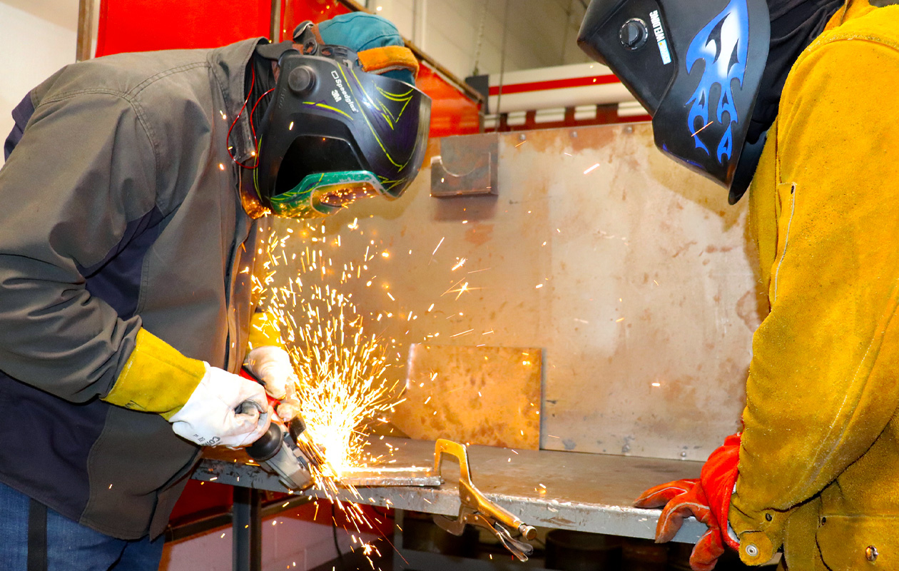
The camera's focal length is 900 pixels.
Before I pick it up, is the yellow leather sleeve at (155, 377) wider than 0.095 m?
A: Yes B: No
A
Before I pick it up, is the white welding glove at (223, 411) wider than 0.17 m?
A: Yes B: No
B
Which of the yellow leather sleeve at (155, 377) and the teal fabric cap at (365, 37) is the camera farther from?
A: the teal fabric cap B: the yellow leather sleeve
A
